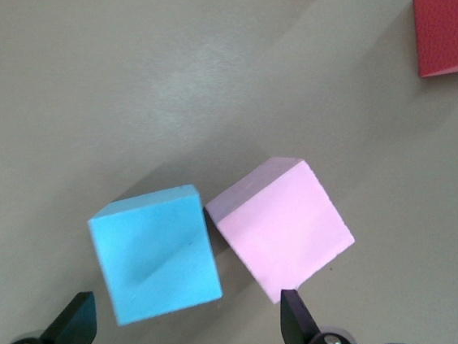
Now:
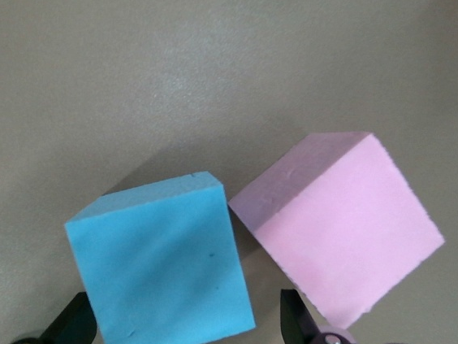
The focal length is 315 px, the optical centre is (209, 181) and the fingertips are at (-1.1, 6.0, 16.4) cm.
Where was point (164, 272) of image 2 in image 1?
[157, 253]
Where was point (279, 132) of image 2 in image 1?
[248, 155]
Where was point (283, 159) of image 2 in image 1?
[249, 175]
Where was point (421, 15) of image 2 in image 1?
[356, 67]
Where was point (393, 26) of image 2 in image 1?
[335, 75]
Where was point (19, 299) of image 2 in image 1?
[46, 281]
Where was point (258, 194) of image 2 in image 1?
[226, 199]
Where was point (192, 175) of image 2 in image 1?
[180, 187]
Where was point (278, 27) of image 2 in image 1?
[246, 76]
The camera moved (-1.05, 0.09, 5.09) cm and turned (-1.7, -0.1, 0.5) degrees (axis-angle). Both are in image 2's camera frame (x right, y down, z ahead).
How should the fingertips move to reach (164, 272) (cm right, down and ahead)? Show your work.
In image 1: (157, 253)
Lens distortion: small
With the camera's turn undone = (157, 253) rotated by (1.7, 0.1, -0.5) degrees = (158, 244)
Parallax in y = 244 - 272 = -28 px
Pixels from centre = 244 - 181 = 63 px
Depth = (focal length × move down - pixels from centre × move ahead) / parallax = (315 × 0.09 - 63 × 5.09) / (-28) = (28.35 - 320.67) / (-28) = -292.32 / (-28) = 10.4 cm
Right of the camera = (x - centre x) × depth / focal length = (164 - 209) × 10.4 / 315 = -1.5 cm
Down from the camera = (y - centre y) × depth / focal length = (272 - 181) × 10.4 / 315 = 3.0 cm
Offset = (right, down, depth) - fingertips = (-1.5, 3.0, 10.4) - (-1.1, 6.0, 16.4) = (-0.4, -3.0, -6.0) cm
Would closing now pinch that exact spot? no
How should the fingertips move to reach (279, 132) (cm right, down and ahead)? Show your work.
In image 1: (248, 155)
Lens distortion: small
With the camera's turn undone = (248, 155) rotated by (1.7, 0.1, -0.5) degrees = (248, 145)
Parallax in x = 248 - 279 = -31 px
Pixels from centre = 248 - 209 = 39 px
Depth = (focal length × move right - pixels from centre × move ahead) / parallax = (315 × (-1.05) - 39 × 5.09) / (-31) = (-330.75 - 198.51) / (-31) = -529.26 / (-31) = 17.1 cm
Right of the camera = (x - centre x) × depth / focal length = (279 - 209) × 17.1 / 315 = 3.8 cm
Down from the camera = (y - centre y) × depth / focal length = (132 - 181) × 17.1 / 315 = -2.7 cm
Offset = (right, down, depth) - fingertips = (3.8, -2.7, 17.1) - (-1.1, 6.0, 16.4) = (4.9, -8.7, 0.7) cm
Would closing now pinch that exact spot? no
